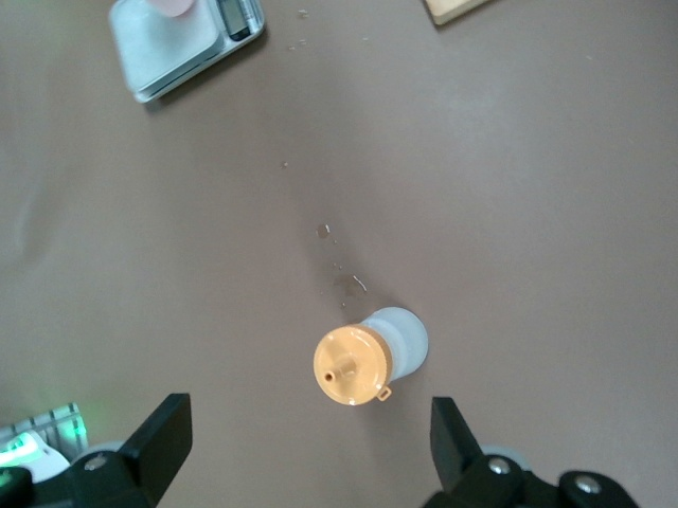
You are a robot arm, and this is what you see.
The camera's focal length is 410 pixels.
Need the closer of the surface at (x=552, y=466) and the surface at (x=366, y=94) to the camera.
the surface at (x=552, y=466)
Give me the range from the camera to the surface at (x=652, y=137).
369 mm
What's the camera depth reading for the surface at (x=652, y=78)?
373 mm
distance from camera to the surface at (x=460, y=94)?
429 mm
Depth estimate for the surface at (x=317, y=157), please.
477 mm
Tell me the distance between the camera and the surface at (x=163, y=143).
554 mm
